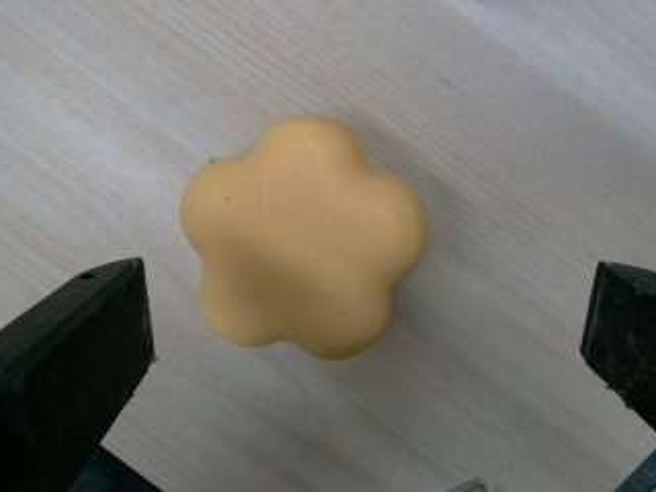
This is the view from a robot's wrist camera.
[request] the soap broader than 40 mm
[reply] yes
